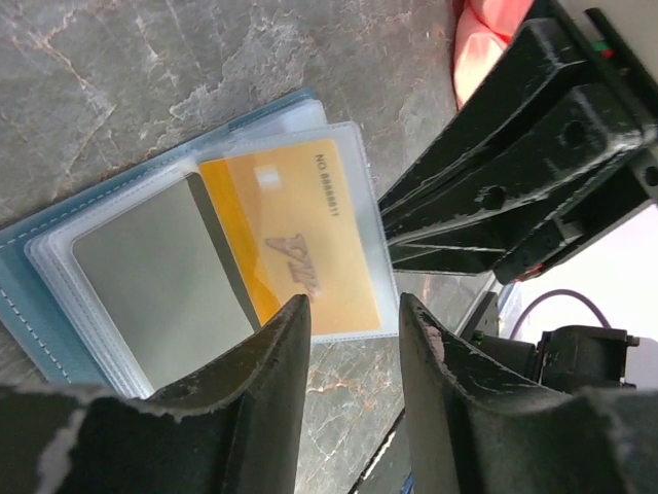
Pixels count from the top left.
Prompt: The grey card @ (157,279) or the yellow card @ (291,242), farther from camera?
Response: The yellow card.

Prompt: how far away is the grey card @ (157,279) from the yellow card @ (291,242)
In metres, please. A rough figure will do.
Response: 0.05 m.

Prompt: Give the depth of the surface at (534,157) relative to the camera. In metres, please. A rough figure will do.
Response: 0.14 m.

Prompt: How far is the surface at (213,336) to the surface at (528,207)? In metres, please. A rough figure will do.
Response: 0.13 m.

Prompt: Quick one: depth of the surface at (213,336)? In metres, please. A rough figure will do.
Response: 0.16 m.

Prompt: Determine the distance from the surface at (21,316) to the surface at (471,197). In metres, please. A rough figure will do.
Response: 0.14 m.

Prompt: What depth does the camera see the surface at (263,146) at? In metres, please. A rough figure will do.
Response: 0.16 m.

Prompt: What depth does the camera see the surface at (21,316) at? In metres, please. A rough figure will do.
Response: 0.13 m.

